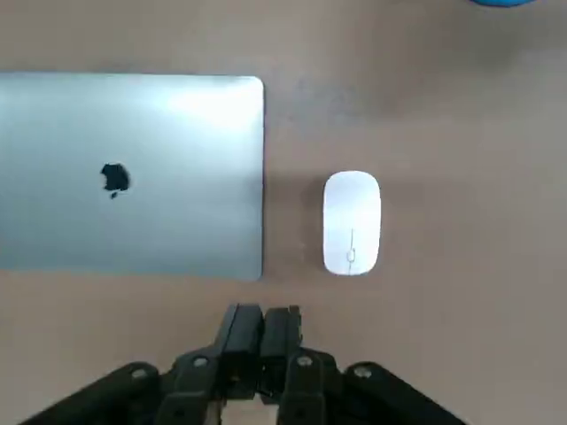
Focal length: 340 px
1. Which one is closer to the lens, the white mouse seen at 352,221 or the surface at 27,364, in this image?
The white mouse seen at 352,221
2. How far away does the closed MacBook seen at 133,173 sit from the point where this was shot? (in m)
0.357 metres
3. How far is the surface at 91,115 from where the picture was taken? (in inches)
13.6 inches
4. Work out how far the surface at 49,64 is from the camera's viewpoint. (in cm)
34.0 centimetres
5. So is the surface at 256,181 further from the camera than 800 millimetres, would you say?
No
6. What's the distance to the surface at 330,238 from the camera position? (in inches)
14.1 inches
